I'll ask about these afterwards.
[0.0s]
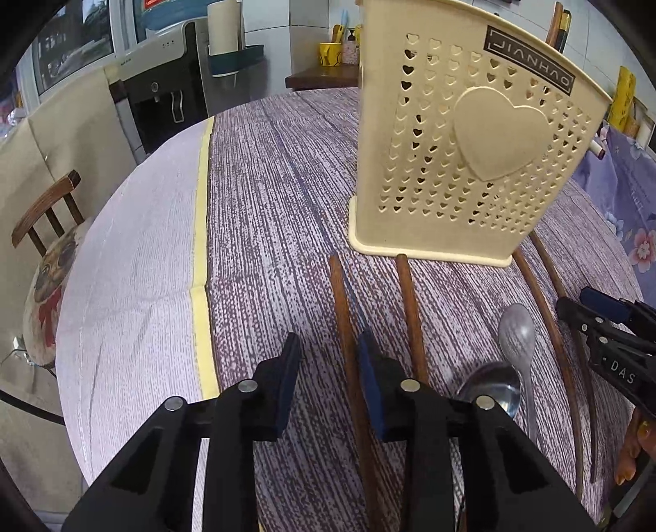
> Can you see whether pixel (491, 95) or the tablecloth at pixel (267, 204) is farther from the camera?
The tablecloth at pixel (267, 204)
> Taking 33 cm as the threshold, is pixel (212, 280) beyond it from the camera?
No
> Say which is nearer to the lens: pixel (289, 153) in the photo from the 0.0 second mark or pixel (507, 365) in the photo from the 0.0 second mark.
Pixel (507, 365) in the photo from the 0.0 second mark
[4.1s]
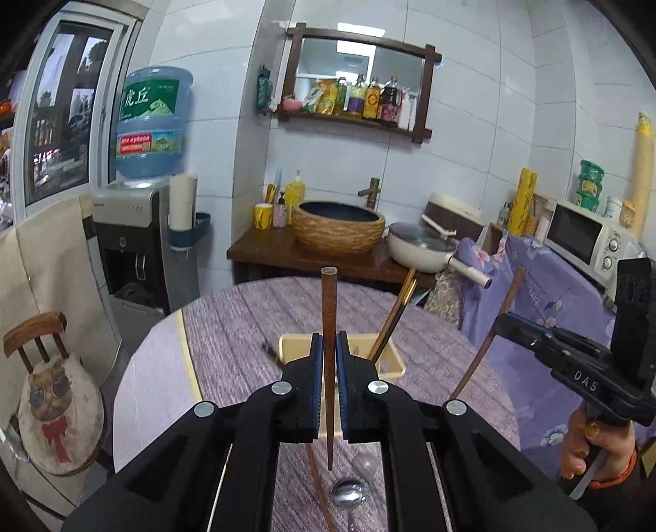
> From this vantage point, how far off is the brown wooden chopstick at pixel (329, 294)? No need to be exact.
11 cm
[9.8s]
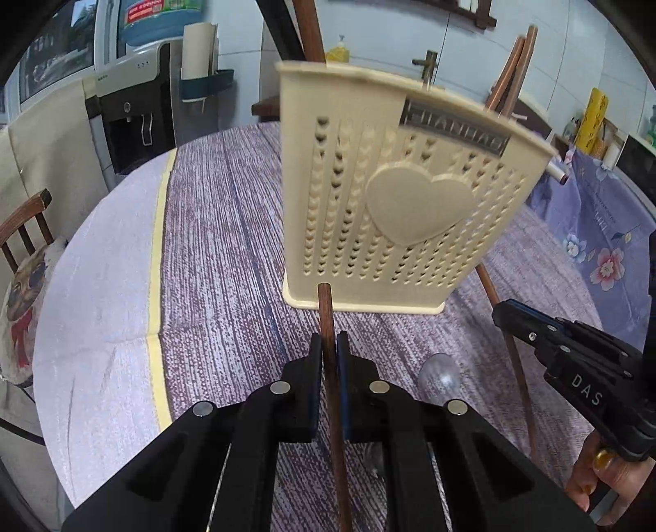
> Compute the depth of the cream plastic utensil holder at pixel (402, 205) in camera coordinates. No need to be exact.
11 cm
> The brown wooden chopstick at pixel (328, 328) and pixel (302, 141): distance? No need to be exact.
9 cm
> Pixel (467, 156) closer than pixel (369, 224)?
Yes
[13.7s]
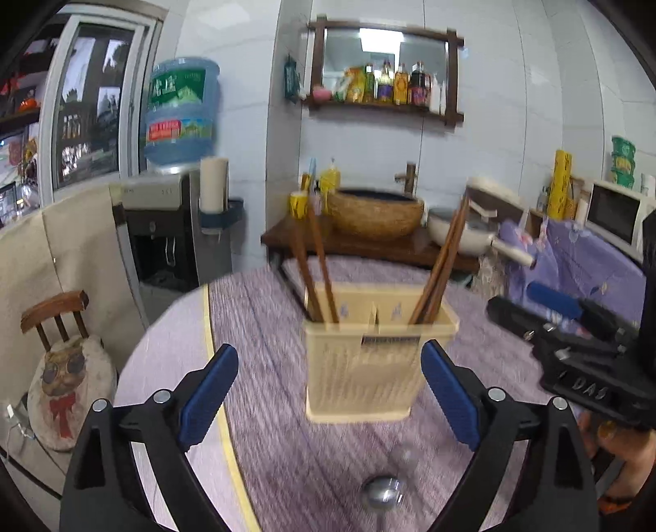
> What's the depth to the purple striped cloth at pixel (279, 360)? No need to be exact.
36 cm
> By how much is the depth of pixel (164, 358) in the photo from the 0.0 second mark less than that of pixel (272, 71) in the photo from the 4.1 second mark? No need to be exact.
71 cm
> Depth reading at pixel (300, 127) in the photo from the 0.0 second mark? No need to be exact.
29 cm
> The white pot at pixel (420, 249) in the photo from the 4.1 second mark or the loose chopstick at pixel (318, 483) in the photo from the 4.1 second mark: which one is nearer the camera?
The loose chopstick
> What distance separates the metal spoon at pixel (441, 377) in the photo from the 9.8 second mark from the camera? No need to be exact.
14 cm
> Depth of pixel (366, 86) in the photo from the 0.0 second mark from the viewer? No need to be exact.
8 cm
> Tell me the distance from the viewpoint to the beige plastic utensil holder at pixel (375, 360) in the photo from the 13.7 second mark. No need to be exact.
22 cm
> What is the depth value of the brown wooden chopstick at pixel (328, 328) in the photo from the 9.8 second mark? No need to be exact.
12 cm
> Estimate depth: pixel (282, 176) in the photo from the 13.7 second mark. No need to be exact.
99 cm
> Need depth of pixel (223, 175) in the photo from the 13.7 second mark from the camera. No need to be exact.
66 cm
